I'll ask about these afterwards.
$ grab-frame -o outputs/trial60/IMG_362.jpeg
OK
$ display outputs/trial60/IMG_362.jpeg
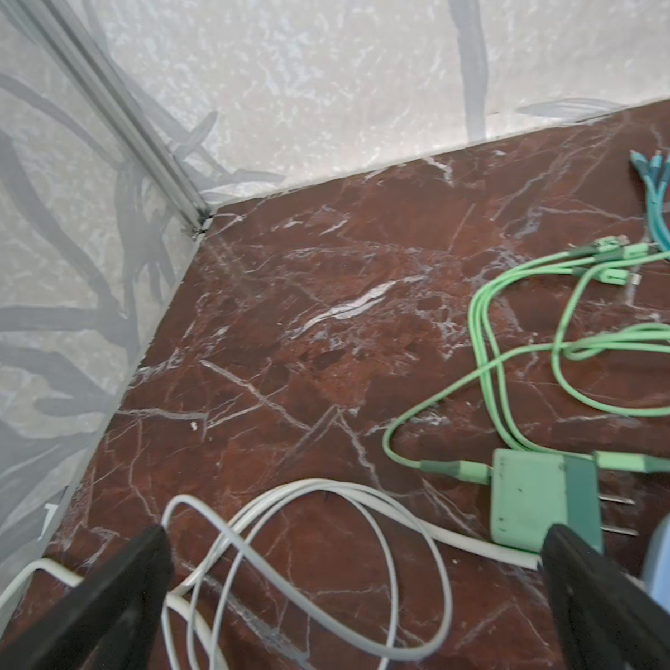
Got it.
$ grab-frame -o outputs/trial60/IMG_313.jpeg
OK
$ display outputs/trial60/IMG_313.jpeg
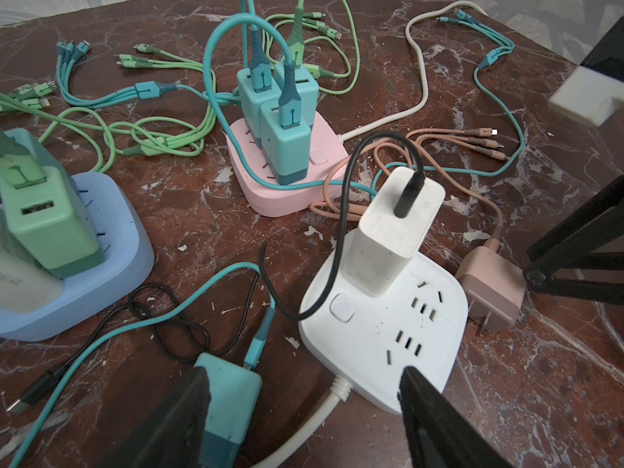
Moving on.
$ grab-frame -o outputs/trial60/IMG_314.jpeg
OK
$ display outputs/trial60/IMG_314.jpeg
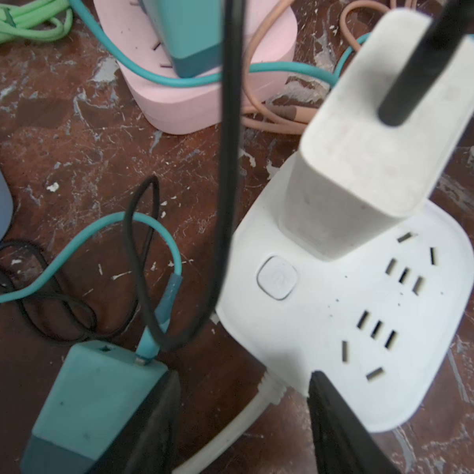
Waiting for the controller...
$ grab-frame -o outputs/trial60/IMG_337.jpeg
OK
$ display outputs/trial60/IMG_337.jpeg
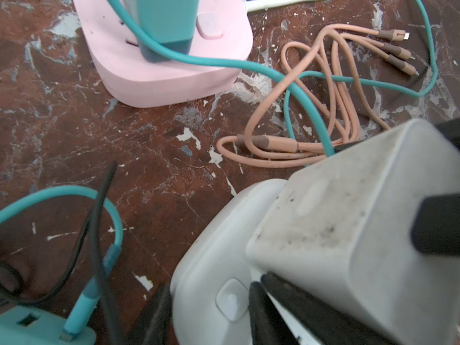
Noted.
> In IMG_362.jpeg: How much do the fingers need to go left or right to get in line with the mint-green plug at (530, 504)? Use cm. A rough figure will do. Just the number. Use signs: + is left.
-8
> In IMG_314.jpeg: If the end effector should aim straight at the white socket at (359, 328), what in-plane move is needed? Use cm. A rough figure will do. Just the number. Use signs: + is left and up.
(-5, 1)
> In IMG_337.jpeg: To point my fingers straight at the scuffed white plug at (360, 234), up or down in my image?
up
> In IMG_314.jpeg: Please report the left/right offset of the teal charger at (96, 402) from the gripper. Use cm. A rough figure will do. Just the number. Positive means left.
6
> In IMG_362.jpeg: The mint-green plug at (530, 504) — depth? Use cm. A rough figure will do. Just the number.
18
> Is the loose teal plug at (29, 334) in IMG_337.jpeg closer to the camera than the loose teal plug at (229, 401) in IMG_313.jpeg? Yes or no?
yes
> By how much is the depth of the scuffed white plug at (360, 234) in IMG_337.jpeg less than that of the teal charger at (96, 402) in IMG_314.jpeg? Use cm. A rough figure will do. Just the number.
6
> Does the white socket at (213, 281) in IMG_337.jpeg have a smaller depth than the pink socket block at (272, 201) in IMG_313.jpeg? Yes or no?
yes
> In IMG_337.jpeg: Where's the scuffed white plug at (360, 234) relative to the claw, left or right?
right
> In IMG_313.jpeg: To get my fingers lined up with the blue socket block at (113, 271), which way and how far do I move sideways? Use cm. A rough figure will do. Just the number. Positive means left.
12
